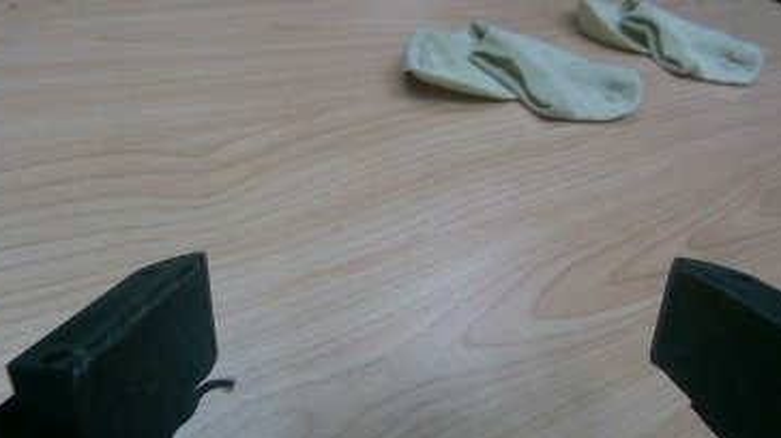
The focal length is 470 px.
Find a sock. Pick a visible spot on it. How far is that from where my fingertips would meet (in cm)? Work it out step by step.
Where the fingertips would meet: pixel (432, 284), depth ≈ 11.2 cm
Sock: pixel (569, 89), depth ≈ 26.1 cm
Forward = object depth - fingertip depth = 26.1 - 11.2 = 14.9 cm
Right of the fingertips ≈ 9.2 cm
Down from the fingertips ≈ -10.1 cm
Straight-line distance = sqrt(forward^2 + right^2 + down^2) = sqrt(14.9^2 + 9.2^2 + (-10.1)^2) = 20.2 cm
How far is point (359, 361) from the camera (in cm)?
13.7
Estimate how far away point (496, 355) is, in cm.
14.5
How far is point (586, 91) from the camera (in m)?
0.266
